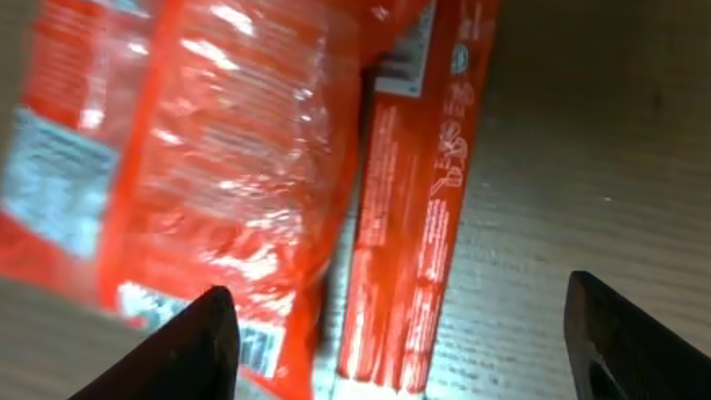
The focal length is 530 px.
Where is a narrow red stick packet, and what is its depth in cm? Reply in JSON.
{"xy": [434, 69], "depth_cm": 14.6}
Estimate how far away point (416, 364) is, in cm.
15.0
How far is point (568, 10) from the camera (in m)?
0.15
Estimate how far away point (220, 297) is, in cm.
9.0
